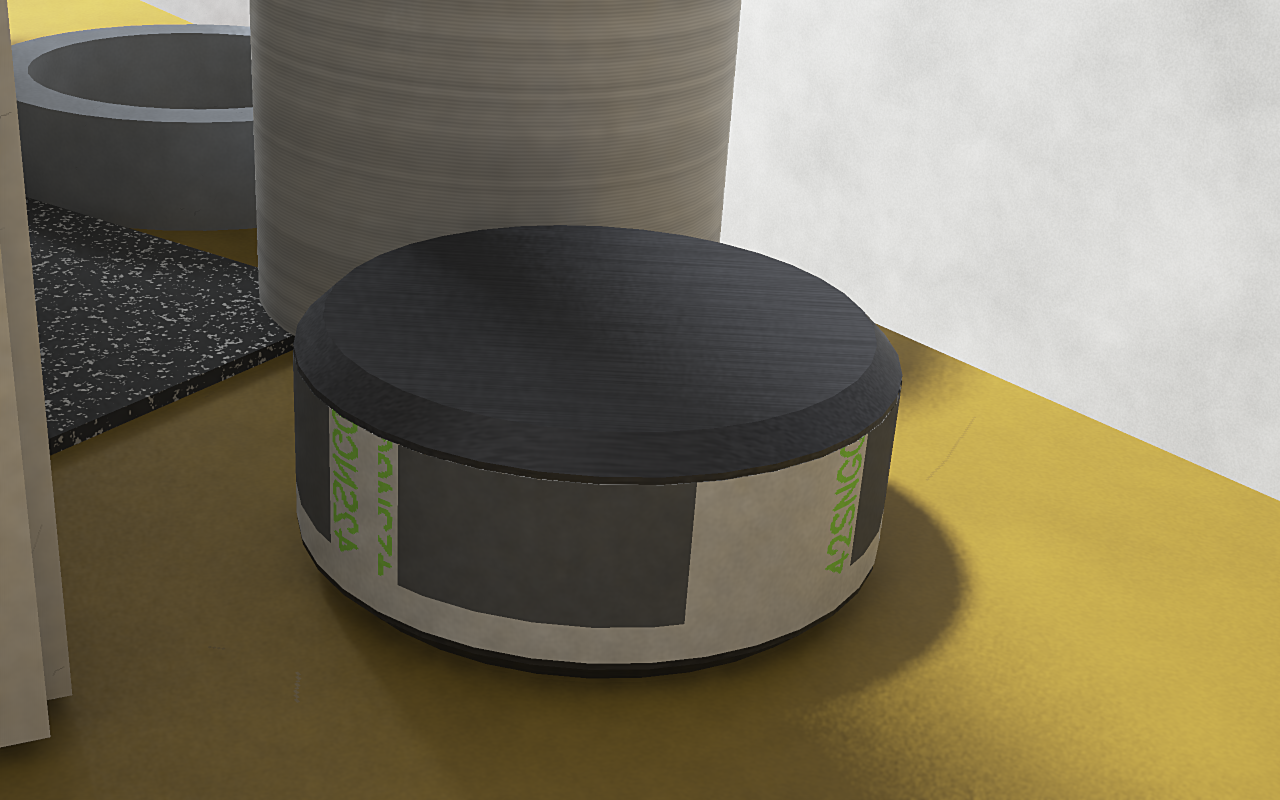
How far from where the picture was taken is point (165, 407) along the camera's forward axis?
0.272 m

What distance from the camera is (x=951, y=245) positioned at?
0.680 m

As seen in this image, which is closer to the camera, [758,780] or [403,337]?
[758,780]

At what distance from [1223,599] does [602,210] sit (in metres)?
0.117

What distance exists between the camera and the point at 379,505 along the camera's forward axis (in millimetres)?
203

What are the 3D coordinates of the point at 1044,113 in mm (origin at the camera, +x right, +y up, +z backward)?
(156, 111, -629)

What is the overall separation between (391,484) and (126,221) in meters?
0.177

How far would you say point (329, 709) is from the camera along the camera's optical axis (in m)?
0.199

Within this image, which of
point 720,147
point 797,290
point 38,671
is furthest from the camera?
point 720,147

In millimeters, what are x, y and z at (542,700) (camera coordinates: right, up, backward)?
(-12, -37, -203)

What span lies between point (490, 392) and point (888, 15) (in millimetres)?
517

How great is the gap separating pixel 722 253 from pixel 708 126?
0.043 metres

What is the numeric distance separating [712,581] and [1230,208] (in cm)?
43.6

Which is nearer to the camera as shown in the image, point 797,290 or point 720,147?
point 797,290

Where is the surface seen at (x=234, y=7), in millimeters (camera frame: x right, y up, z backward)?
(-703, 680, -2824)

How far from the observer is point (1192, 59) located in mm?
576

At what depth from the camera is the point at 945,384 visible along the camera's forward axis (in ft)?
0.994

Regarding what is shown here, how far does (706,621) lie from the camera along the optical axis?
0.666 feet

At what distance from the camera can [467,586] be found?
201 mm

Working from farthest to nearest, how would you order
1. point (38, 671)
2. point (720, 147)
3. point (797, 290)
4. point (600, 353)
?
1. point (720, 147)
2. point (797, 290)
3. point (600, 353)
4. point (38, 671)

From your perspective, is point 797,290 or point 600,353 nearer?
point 600,353

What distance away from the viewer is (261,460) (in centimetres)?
25.7

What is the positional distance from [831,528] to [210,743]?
81 millimetres
